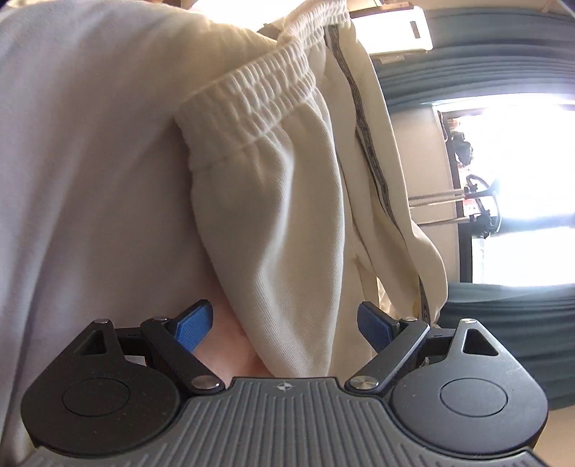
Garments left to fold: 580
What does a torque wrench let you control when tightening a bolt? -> The amount of torque applied
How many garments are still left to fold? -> There are 580 garments left to fold.
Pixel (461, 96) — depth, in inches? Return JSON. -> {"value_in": 46}
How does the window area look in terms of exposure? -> It is very bright and washed out, with little detail visible through the glass.
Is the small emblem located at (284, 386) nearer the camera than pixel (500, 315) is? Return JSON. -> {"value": true}
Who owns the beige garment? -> Can't tell from the photo.
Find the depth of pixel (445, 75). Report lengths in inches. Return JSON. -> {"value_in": 47}
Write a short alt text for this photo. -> A black gripper with blue-tipped fingers is held near a beige garment lying on pale fabric, with curtains and a bright window beyond.
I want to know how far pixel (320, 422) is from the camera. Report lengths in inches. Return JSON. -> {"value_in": 2}
